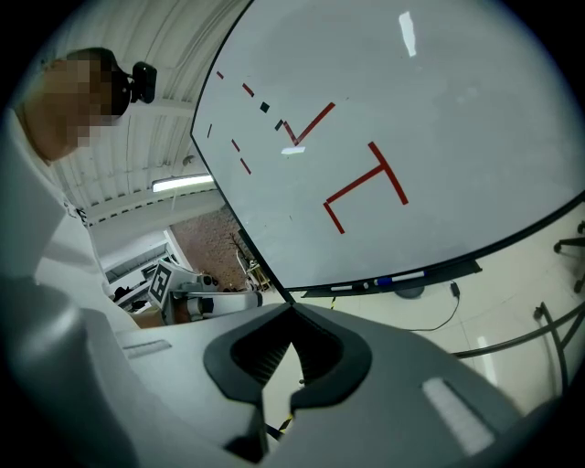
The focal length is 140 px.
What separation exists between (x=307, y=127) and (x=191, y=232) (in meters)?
4.743

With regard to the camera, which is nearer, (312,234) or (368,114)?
(368,114)

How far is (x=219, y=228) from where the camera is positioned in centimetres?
324.0

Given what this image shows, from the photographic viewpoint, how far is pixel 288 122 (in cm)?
25.7

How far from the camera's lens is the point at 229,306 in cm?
15.8

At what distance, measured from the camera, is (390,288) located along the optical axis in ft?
0.819

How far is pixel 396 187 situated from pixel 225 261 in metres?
4.030

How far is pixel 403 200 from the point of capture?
205mm

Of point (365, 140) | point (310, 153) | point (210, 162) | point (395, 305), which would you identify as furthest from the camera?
point (395, 305)

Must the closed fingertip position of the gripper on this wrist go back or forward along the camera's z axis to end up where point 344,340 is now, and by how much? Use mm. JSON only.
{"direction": "back", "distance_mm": 51}

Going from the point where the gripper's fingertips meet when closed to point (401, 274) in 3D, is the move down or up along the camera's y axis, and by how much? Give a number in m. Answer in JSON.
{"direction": "down", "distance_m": 0.039}

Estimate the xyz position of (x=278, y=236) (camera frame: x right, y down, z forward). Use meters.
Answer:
(-0.052, 0.010, 0.438)

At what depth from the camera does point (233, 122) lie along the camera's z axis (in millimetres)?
338

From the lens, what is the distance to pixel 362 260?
30.4cm

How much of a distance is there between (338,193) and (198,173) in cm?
243.8

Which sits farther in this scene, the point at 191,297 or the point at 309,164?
the point at 309,164

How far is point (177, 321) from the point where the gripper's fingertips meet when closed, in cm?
19.1

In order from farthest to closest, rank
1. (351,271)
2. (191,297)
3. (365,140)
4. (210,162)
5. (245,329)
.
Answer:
(210,162) > (351,271) > (365,140) > (191,297) > (245,329)

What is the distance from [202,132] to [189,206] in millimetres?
2673

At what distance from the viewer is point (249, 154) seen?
360mm

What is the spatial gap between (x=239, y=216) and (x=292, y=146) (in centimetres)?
34.1

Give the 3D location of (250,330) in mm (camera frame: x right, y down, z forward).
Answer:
(-23, 52, 64)

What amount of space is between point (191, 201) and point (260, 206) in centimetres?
294.9

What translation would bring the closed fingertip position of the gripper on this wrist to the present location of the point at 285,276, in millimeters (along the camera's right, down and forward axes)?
(-27, 113, 410)

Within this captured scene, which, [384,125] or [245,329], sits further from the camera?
[384,125]

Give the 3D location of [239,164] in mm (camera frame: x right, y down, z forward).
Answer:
(-178, -223, 400)

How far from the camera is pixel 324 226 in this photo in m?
0.324
